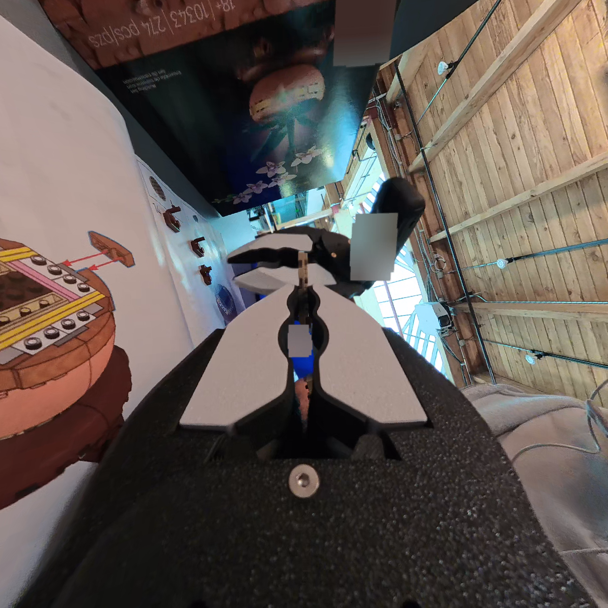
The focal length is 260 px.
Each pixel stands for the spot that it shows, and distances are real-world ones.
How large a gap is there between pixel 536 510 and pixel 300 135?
395 mm

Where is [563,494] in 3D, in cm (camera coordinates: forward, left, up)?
(21.5, -21.9, -16.1)

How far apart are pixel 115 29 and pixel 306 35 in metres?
0.11

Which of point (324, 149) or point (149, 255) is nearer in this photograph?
point (149, 255)

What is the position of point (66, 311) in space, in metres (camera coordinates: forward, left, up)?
(0.076, 0.071, -0.002)

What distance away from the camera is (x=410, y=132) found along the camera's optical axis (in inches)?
169.53

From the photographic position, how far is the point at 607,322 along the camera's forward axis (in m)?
2.41

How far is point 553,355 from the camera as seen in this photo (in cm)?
299.5

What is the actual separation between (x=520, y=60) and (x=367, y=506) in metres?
3.88

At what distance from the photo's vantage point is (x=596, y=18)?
6.194 ft

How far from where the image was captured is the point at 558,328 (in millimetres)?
2881

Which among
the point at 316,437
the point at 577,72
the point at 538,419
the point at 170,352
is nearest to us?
the point at 170,352

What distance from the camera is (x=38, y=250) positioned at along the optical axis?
0.241 feet

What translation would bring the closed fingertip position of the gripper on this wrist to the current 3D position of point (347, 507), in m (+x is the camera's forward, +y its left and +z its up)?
(-0.098, -0.008, -0.045)

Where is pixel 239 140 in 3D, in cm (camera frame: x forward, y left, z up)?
(23.3, 5.9, 15.0)

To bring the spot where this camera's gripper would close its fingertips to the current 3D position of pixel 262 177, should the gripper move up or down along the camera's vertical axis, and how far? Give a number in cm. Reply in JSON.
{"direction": "up", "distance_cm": 14.2}

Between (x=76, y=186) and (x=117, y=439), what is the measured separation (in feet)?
0.29

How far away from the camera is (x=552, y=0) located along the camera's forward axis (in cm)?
186.9

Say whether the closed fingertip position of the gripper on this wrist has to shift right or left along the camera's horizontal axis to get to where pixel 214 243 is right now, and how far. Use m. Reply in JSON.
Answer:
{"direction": "left", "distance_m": 0.102}

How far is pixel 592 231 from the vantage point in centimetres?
231.4

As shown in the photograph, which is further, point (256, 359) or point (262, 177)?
point (262, 177)

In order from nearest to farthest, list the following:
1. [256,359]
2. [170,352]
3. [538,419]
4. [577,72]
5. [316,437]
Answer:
[256,359] < [170,352] < [316,437] < [538,419] < [577,72]

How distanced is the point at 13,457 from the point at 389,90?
546.6 cm

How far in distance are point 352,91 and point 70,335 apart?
0.860 ft

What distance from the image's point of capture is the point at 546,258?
2.79 metres

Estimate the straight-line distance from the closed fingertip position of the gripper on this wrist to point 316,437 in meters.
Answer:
0.11

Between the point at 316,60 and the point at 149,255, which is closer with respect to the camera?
the point at 149,255
